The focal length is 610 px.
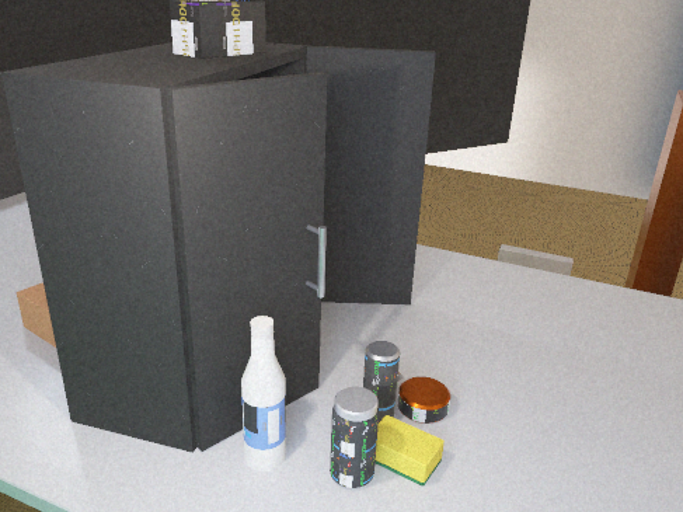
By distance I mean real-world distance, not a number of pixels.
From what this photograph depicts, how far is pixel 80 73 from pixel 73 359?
407mm

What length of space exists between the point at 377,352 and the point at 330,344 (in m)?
0.27

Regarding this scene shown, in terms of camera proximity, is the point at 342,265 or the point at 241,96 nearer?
the point at 241,96

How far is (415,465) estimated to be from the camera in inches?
33.06

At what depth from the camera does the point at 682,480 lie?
2.873 ft

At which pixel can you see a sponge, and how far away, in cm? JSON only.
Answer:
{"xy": [407, 450], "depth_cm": 85.5}

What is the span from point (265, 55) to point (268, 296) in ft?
1.25

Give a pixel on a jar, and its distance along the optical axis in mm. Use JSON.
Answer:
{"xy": [354, 436], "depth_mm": 795}

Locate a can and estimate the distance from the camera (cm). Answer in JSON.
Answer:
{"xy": [382, 375], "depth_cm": 90.7}

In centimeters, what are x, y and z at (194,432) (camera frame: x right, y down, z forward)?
(-21.5, 25.9, 88.6)

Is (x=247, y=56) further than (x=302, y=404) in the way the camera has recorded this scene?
No

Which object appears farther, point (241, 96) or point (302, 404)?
point (302, 404)

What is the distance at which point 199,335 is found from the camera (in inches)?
32.02

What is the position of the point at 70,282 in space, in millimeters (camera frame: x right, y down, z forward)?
(-367, 36, 825)

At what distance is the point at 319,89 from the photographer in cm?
81.4

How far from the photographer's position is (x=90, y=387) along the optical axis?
0.90 metres

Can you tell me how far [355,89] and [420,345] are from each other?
0.50 meters

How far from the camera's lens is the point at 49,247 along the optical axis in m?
0.81

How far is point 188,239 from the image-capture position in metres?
0.75

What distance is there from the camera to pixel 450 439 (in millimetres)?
936
